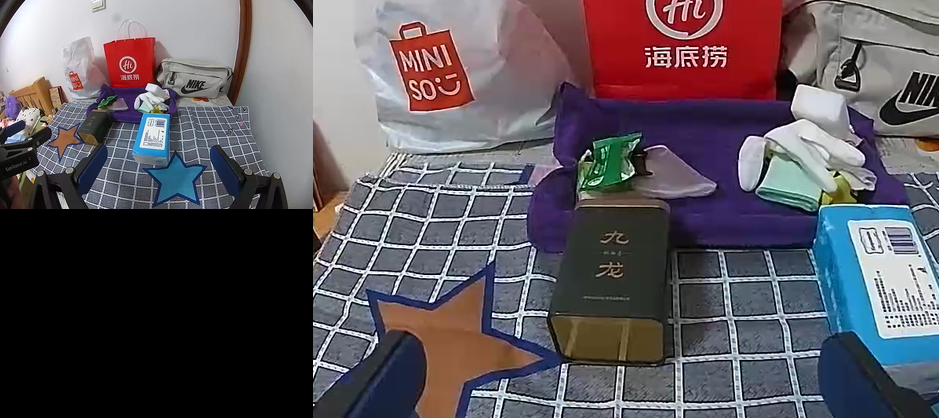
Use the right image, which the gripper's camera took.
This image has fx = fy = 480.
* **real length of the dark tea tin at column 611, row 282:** 14 cm
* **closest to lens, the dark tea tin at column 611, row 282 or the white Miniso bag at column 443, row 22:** The dark tea tin
